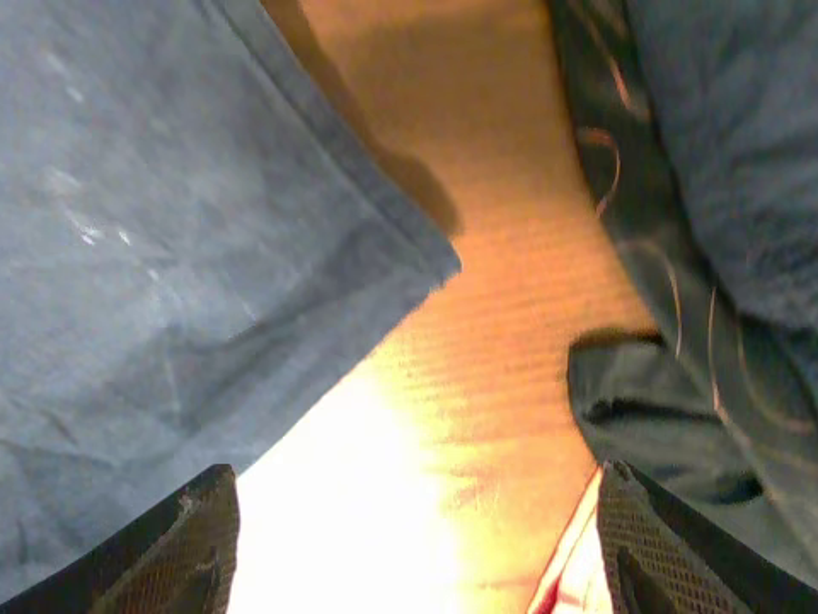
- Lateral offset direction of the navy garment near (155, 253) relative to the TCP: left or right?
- Left
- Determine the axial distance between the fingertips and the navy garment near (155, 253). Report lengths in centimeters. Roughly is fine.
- Approx. 12 centimeters
